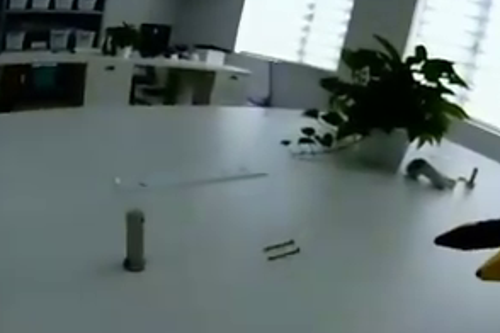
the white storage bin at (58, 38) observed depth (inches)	143.0
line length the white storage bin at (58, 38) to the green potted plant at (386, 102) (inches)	182.6
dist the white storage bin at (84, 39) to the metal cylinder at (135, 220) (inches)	191.9
